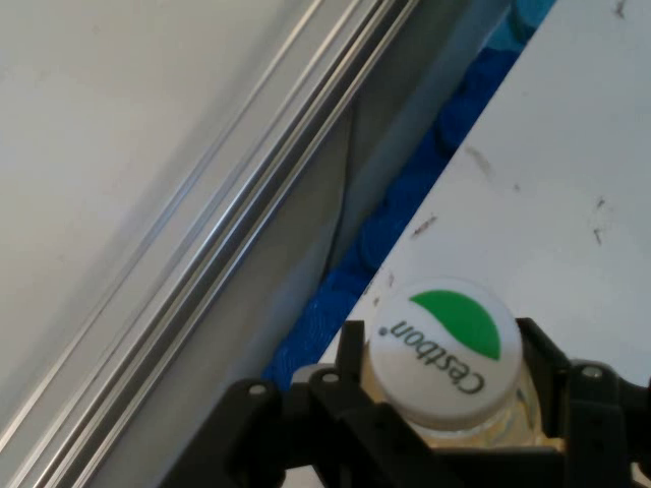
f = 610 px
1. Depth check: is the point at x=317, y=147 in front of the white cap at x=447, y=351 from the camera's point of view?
no
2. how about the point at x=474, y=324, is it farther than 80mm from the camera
yes
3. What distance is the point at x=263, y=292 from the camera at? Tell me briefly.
674mm, roughly.
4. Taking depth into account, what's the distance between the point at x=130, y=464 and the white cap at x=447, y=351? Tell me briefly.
Around 531mm, point to point.
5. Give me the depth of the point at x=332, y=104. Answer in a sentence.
The camera is 518mm from the point at x=332, y=104.
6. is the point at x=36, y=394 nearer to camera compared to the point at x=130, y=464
yes
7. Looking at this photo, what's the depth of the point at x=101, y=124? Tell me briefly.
Depth: 431mm.
